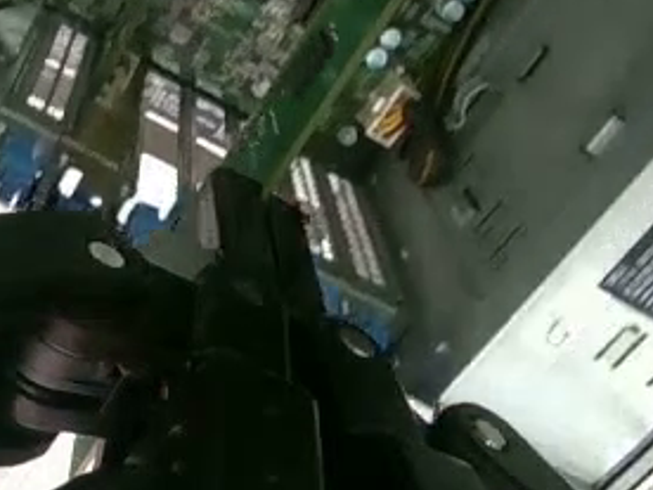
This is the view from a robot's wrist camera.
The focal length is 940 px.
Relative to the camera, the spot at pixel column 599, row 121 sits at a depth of 0.283 m.
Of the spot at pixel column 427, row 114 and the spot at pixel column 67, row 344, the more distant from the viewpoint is the spot at pixel column 427, row 114.
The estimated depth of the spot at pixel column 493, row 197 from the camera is 0.314 m.
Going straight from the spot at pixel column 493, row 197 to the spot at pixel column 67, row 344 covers 0.223 m.
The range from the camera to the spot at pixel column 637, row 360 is 0.284 m.
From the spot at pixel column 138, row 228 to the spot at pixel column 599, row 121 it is 0.136 m.
